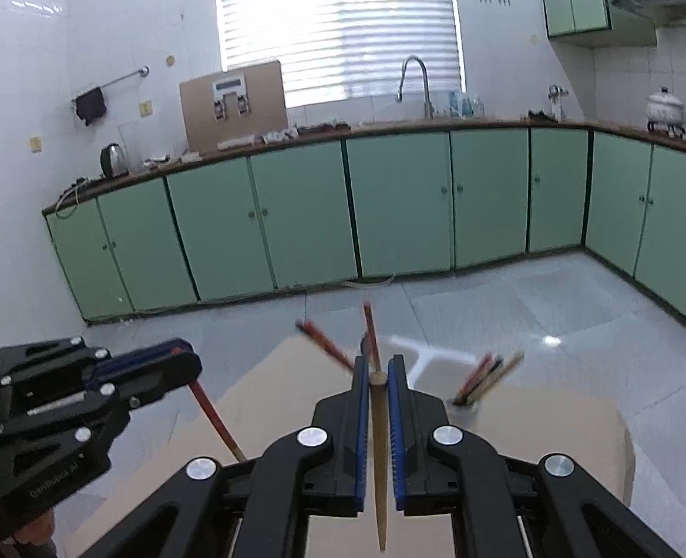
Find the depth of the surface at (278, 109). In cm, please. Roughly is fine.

164 centimeters

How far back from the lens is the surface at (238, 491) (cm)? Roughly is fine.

7 centimeters

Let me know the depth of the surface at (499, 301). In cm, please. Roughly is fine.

155 centimeters

